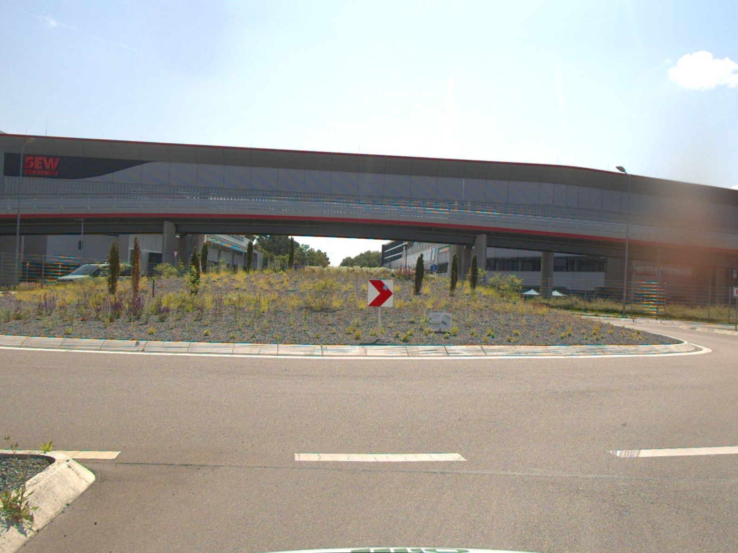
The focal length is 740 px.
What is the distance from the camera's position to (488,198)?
71.2 metres

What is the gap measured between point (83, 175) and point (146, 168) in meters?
5.77

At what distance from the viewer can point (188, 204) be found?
57.8 m

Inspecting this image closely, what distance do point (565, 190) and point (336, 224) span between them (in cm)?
2471

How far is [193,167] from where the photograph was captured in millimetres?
69974

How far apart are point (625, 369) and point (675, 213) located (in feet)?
235

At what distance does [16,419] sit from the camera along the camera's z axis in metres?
7.27

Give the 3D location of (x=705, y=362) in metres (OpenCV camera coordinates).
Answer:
(6.76, 1.66, 14.99)

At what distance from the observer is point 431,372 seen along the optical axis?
11.5 meters

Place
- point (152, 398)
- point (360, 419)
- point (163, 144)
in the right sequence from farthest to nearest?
point (163, 144) > point (152, 398) > point (360, 419)

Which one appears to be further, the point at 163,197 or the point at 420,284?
the point at 163,197

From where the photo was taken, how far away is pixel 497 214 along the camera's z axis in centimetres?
5859

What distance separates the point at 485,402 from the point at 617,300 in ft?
159

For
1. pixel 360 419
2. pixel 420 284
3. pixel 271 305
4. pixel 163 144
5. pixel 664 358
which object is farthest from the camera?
pixel 163 144

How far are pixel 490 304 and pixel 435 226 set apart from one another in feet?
126

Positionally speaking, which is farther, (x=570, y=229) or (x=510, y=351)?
(x=570, y=229)

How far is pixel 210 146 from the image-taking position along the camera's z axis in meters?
68.6

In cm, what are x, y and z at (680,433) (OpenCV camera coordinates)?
(321, 154, 769)

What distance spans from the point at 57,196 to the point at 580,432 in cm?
6977

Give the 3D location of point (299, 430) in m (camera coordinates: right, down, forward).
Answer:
(-0.66, 1.39, 7.09)

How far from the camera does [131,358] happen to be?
39.8 ft

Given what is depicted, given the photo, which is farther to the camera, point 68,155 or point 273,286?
point 68,155

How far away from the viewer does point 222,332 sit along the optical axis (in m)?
15.1
